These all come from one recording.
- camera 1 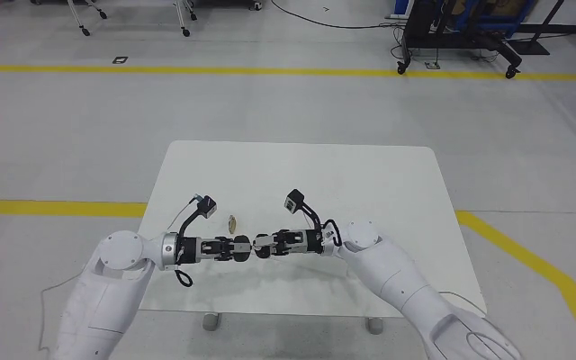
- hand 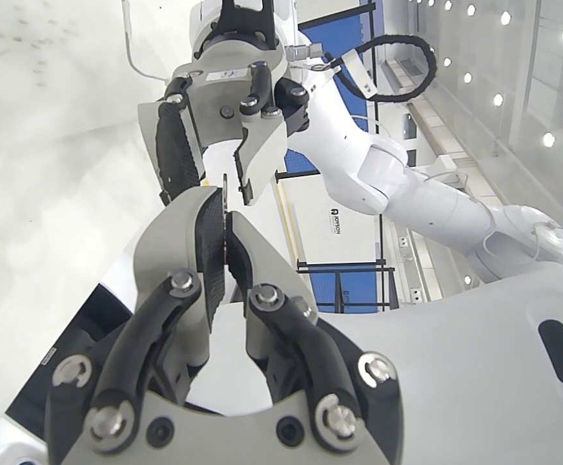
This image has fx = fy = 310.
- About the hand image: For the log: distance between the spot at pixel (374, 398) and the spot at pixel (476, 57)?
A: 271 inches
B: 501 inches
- A
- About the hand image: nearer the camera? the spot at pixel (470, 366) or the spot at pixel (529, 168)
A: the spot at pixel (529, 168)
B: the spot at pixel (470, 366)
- B
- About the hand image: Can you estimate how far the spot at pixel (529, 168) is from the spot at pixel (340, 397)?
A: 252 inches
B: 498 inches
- A
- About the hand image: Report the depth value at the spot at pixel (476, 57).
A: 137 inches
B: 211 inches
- B
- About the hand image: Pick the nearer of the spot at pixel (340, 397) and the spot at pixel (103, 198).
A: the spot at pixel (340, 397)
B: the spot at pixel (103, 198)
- A
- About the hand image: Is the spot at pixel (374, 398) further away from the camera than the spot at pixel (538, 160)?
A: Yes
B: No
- B
